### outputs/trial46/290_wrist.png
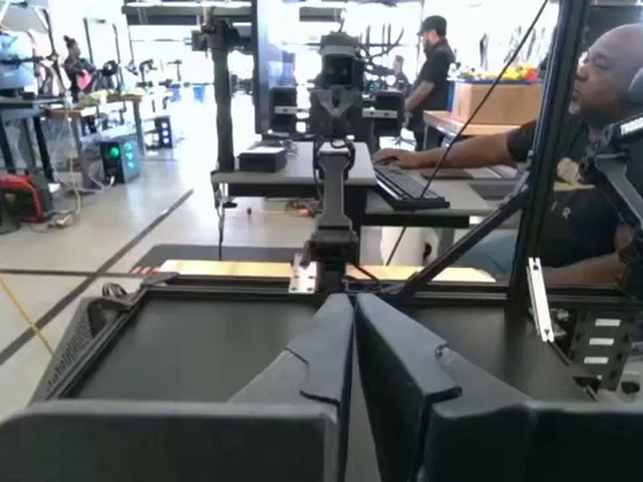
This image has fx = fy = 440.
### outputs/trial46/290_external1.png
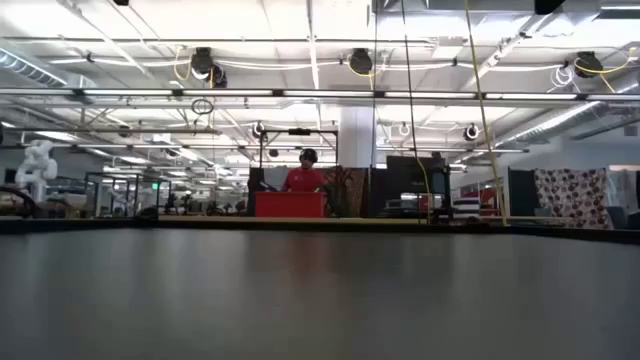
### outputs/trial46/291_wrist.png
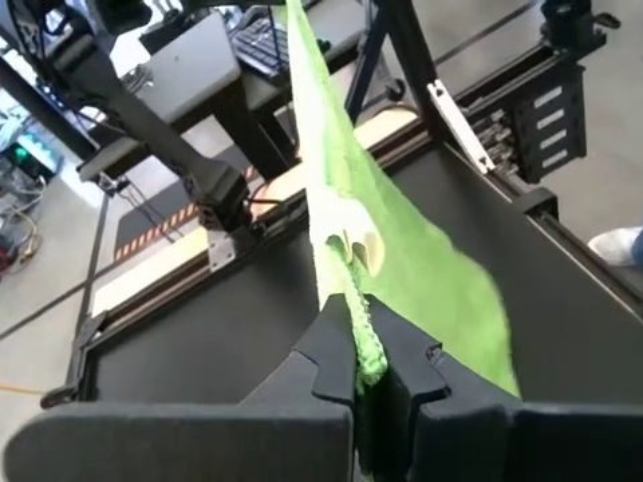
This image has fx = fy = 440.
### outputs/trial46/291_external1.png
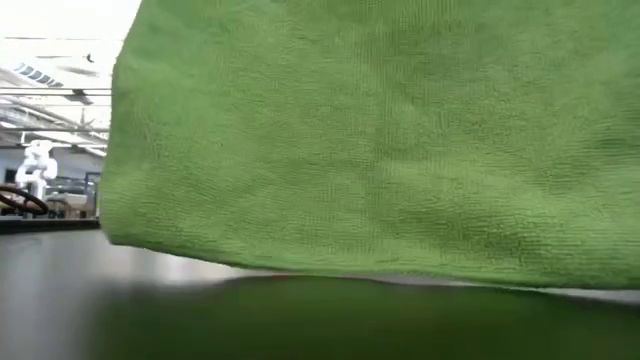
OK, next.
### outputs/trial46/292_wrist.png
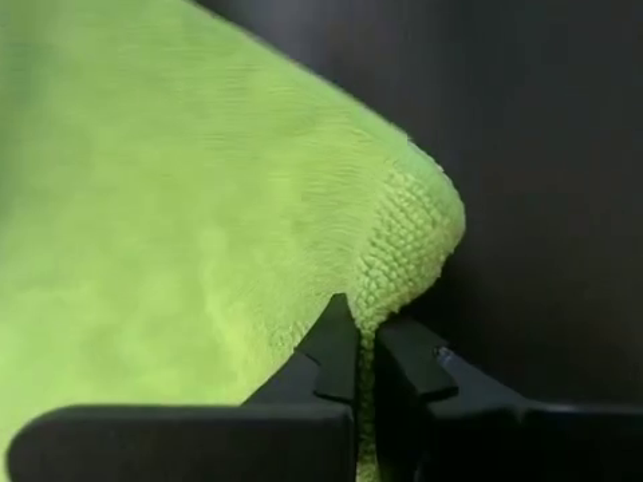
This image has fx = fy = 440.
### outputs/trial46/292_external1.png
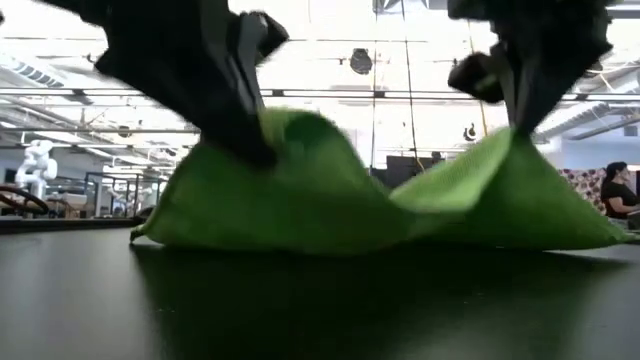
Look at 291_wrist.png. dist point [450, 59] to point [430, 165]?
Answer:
210.8 centimetres
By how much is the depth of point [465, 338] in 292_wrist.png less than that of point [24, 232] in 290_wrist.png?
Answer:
330.7 centimetres
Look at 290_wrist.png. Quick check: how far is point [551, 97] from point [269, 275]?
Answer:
60.8 centimetres
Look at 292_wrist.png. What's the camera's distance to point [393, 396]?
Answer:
7.1 centimetres
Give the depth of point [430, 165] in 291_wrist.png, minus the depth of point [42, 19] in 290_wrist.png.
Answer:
-325.0 centimetres
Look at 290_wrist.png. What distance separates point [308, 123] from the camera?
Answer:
62.6 centimetres
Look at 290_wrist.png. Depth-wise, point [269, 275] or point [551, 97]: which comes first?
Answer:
point [551, 97]
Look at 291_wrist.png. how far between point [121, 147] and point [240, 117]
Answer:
27.9 centimetres
